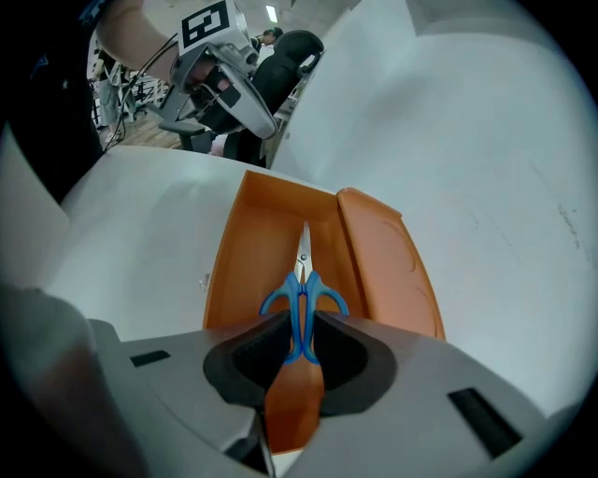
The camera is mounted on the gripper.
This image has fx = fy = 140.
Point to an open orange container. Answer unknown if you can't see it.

(271, 252)

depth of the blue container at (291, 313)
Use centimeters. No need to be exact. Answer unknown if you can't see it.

unknown

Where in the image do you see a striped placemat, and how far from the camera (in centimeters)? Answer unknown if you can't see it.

unknown

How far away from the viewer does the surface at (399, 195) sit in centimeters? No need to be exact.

26 cm, roughly.

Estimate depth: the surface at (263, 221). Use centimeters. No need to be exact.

It's 19 cm away.

